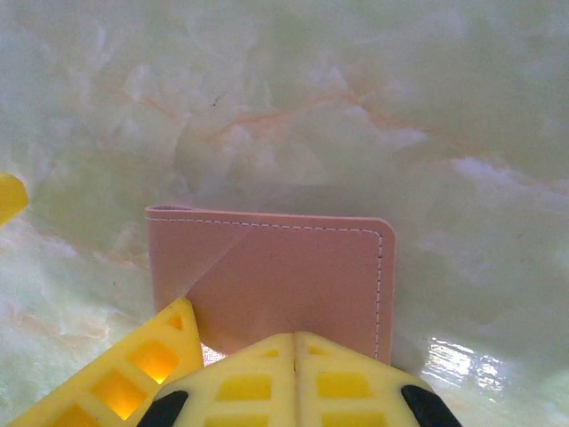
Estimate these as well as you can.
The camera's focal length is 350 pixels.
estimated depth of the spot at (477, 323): 9.3 centimetres
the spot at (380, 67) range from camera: 8.8 centimetres
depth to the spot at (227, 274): 10.7 centimetres
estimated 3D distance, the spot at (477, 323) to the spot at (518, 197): 3.5 centimetres
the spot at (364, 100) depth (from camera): 9.1 centimetres
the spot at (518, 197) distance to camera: 8.4 centimetres
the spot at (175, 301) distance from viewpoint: 10.8 centimetres
